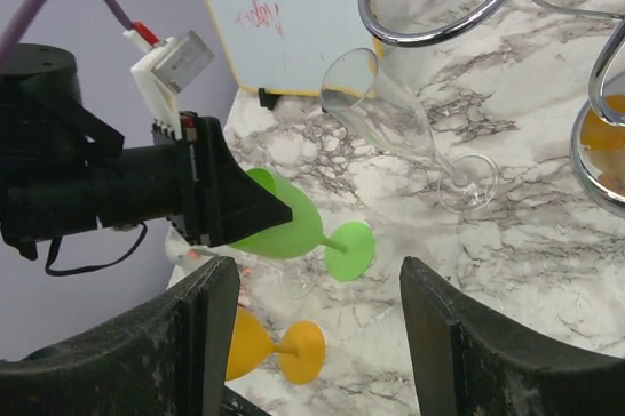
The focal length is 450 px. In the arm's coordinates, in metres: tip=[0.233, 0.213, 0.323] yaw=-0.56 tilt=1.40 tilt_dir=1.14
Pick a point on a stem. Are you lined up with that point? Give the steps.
Stem: pixel (326, 241)
Where the gripper would land if lowered straight down: (567, 371)
Error right in the picture ≈ -0.205 m
Error up in the picture ≈ 0.157 m
Picture right, in the arm's axes = (cos(yaw), sin(yaw)) = (cos(-0.56), sin(-0.56)) = (0.847, -0.531)
Picture up, in the arm's axes = (-sin(yaw), cos(yaw)) = (0.531, 0.847)
Move = error right · picture right + error up · picture up = -0.205 · (0.847, -0.531) + 0.157 · (0.531, 0.847) = (-0.090, 0.242) m
Target = tip + move = (0.233, 0.213) + (-0.090, 0.242) = (0.143, 0.455) m
Distance to move = √((-0.090)² + 0.242²) = 0.258 m
Lined up (within 0.02 m)? 0.258 ≥ 0.02, so no
